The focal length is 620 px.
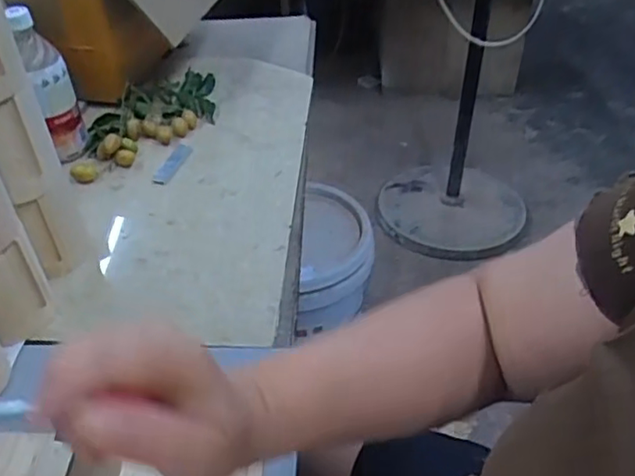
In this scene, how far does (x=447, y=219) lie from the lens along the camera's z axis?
1.757 m

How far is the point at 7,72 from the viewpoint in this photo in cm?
50.2

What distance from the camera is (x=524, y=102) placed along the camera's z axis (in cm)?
242.5

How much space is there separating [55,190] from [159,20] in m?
0.716

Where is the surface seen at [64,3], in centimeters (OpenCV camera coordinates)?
(-31.8, -29.5, 76.7)

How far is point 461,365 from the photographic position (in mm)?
341

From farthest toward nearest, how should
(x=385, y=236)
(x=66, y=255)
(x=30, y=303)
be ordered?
(x=385, y=236) → (x=66, y=255) → (x=30, y=303)

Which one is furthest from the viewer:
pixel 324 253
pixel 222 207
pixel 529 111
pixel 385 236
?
pixel 529 111

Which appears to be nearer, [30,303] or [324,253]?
[30,303]

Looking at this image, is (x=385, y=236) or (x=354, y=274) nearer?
(x=354, y=274)

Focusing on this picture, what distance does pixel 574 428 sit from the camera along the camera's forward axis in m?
0.247

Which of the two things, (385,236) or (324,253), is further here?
(385,236)

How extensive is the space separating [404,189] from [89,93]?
1.189m

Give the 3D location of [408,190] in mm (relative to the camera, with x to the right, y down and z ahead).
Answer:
(275, -146, 1881)

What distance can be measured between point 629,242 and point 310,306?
850 millimetres

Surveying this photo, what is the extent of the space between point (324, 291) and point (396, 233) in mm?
649

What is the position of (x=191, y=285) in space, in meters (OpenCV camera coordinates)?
(-0.125, 0.047, 0.610)

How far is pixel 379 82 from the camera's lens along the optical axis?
2455mm

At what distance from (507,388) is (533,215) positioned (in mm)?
1570

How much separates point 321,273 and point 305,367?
30.08 inches

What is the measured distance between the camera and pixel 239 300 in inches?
23.03

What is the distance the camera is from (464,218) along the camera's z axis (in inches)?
69.44

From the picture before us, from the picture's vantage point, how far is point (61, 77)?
712 mm
